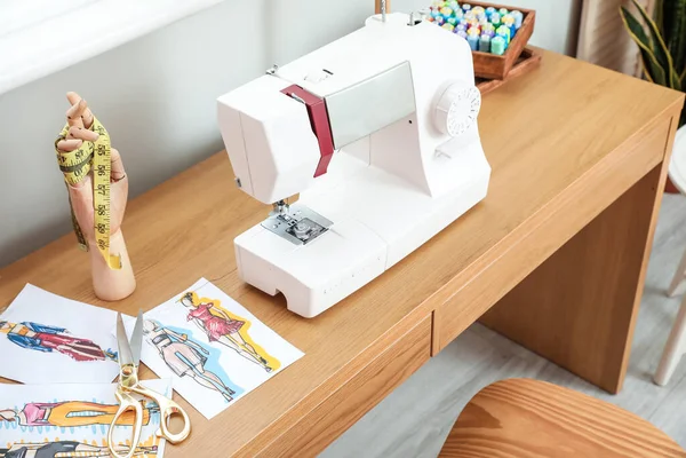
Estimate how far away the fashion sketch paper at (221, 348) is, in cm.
112.2
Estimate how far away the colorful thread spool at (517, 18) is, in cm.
175.7
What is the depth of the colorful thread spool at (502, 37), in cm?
169.5
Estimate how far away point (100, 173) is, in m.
1.107
